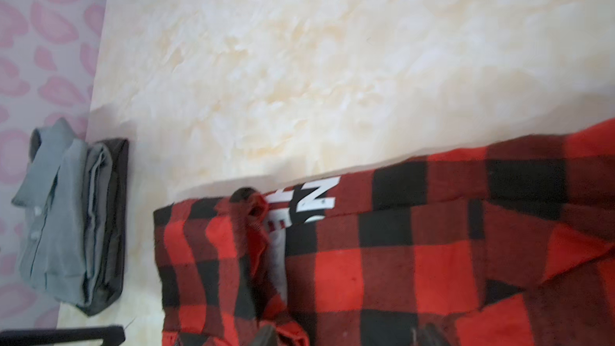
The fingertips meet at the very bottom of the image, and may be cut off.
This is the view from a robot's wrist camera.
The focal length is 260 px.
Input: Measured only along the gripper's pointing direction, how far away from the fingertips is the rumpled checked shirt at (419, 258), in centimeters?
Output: approx. 6.7cm
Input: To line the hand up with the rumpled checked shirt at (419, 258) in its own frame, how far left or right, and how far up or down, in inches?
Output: right 1.9in; down 0.9in
